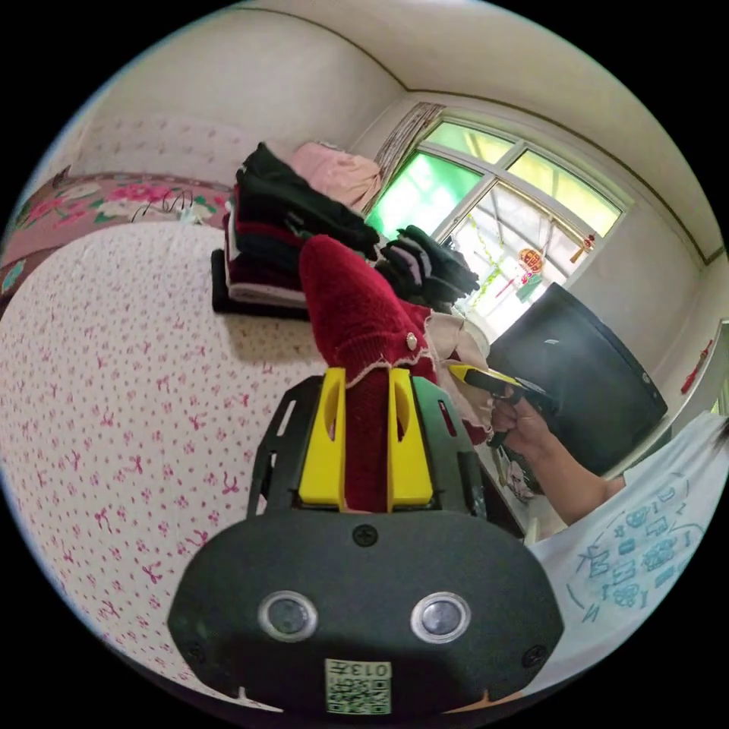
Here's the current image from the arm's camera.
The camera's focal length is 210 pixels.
Input: distance from camera to the spot at pixel (515, 350), in inches?
Output: 38.2
Input: Can you tell me whether the spot at pixel (206, 260) or the spot at pixel (203, 323) is closer to the camera?
Output: spot at pixel (203, 323)
Input: Which is further off, the spot at pixel (351, 194) or the spot at pixel (531, 347)?
Output: spot at pixel (351, 194)
Input: Which has the larger distance to the camera, the spot at pixel (193, 414) or the spot at pixel (205, 366)?
Output: spot at pixel (205, 366)
Input: what's the real distance the spot at pixel (515, 350) to the spot at pixel (205, 366)
Report lengths in inches.
Output: 49.8
Input: Tell me how far it is between the spot at pixel (206, 260) and the spot at pixel (351, 194). Report lengths in inches.
Output: 53.1
